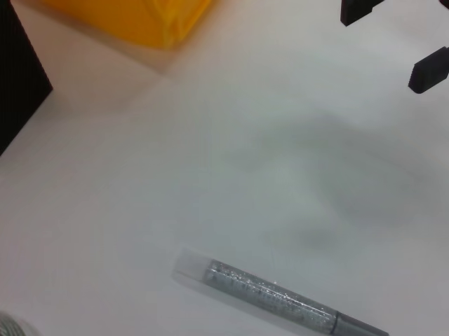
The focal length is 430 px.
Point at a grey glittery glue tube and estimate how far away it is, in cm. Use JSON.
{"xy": [239, 283], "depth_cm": 26.0}
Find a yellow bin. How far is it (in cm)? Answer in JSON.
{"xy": [159, 24], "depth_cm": 28.1}
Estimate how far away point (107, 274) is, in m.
0.27
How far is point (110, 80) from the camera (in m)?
0.33
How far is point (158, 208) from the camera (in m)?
0.28
